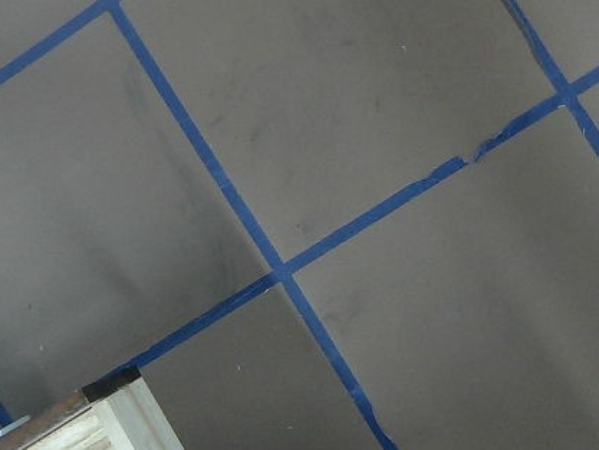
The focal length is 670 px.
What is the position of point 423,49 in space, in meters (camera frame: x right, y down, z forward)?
(0.088, -0.126, 0.487)

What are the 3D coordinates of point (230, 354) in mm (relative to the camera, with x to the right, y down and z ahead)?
(-52, 97, 497)

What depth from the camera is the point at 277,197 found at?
493 mm

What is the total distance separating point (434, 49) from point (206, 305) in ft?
0.819

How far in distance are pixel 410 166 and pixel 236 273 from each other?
0.150m

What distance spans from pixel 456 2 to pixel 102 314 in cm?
34.5

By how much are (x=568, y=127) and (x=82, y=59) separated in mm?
356

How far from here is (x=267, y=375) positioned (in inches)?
19.57

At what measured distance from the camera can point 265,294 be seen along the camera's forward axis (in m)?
0.495

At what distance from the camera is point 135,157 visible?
19.44 inches

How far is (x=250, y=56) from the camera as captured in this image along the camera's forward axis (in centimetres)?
48.9

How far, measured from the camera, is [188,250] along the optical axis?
49.5cm

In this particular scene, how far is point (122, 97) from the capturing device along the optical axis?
0.492 meters

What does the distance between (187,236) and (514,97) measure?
0.257 m

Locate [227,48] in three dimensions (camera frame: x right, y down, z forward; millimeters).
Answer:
(-53, -130, 490)

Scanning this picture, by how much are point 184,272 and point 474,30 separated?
273 mm

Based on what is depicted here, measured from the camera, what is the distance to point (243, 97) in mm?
491

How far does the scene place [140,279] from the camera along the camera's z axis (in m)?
0.497
